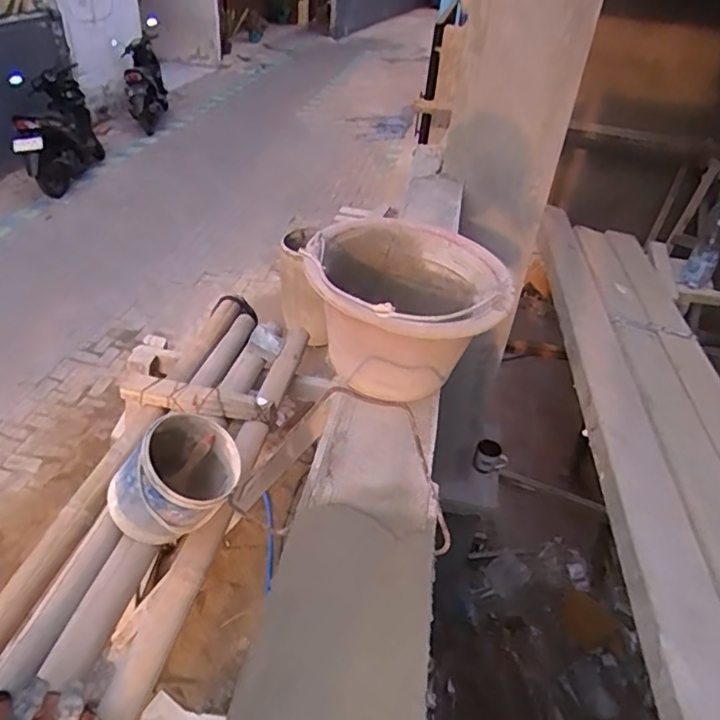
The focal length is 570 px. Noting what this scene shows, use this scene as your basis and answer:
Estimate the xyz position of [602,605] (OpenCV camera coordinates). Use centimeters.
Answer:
(91.5, 92.6, 216.2)

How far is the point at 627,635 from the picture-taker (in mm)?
2040

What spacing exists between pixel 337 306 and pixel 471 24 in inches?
35.67

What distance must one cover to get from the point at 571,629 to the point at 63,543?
69.78 inches

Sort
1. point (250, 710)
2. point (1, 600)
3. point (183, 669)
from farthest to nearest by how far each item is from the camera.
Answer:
point (183, 669), point (1, 600), point (250, 710)

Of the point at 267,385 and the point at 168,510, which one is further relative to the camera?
the point at 267,385

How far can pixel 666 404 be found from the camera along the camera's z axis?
1.173 meters

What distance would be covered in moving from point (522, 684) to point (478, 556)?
1.723 feet

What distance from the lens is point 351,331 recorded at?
63.7cm

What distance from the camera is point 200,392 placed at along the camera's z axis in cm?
125.7

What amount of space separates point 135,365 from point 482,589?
1567 millimetres

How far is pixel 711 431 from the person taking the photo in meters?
1.101

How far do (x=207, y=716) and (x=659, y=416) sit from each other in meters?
1.737

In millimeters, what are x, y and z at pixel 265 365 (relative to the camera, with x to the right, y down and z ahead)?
(-241, 13, 1464)

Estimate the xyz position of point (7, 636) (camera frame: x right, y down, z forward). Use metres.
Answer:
(-0.550, 0.431, 0.893)

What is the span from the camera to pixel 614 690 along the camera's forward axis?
74.70 inches

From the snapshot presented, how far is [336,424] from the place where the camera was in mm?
675

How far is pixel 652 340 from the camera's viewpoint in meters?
1.315

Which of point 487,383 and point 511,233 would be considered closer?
point 511,233

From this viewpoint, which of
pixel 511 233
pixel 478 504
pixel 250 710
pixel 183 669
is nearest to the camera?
pixel 250 710

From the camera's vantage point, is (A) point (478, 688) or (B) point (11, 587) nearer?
(B) point (11, 587)

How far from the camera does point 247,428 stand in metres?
1.264

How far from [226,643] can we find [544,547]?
1.338 meters
